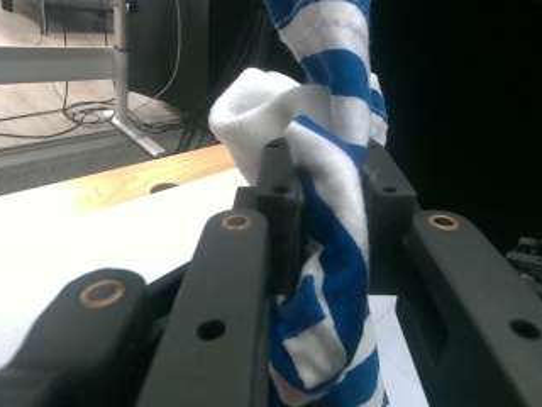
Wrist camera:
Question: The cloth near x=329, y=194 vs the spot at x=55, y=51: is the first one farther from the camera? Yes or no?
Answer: No

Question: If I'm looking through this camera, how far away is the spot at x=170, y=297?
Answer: Depth: 7.8 centimetres.

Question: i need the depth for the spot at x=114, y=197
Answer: Approximately 48.9 centimetres.

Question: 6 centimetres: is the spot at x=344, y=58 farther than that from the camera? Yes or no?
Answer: Yes

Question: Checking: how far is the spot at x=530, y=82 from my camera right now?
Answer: Close to 83.5 centimetres.

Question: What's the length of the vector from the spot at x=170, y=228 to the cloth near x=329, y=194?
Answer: 36.7 centimetres

